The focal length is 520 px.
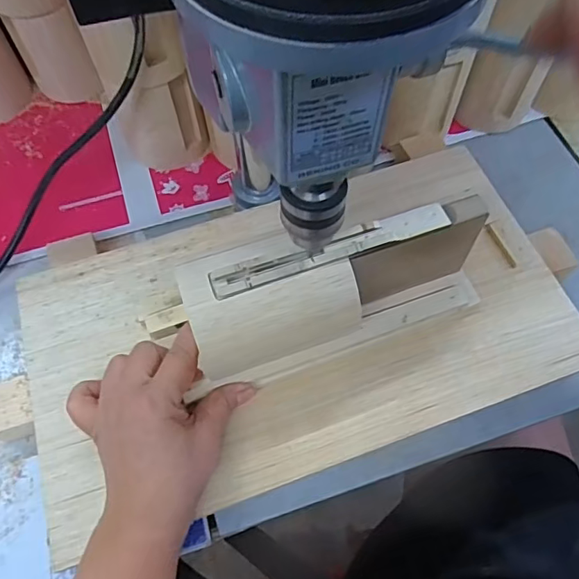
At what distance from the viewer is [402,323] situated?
0.36 m

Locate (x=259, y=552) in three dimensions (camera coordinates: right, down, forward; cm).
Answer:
(-2.4, 21.1, 41.5)

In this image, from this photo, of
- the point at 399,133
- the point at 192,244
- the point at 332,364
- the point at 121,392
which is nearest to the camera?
the point at 121,392

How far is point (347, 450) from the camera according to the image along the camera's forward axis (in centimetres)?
34.0

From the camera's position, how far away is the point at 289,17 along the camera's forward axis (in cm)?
12.4

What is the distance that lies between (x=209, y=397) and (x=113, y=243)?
0.19 m

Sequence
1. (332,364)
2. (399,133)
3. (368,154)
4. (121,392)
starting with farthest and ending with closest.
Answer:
(399,133), (332,364), (121,392), (368,154)

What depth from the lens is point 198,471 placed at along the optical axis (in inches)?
11.69

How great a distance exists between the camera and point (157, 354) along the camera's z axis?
0.32m

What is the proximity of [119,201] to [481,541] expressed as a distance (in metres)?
0.42

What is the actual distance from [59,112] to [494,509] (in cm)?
54.8

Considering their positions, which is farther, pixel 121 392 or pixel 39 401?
pixel 39 401

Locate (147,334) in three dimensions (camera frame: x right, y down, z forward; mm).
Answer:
(-102, 32, 370)

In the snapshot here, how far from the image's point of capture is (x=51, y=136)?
511 millimetres

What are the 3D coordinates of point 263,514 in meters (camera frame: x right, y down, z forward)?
(-0.018, 0.152, 0.350)

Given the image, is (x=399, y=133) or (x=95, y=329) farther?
(x=399, y=133)

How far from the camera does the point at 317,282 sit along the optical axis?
0.987 ft

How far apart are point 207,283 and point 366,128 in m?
0.14

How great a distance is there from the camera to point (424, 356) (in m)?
0.36

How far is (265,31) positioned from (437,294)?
0.28 m

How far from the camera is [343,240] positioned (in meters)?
0.31

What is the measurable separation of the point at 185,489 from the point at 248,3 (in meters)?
0.25

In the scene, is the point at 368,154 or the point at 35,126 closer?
the point at 368,154
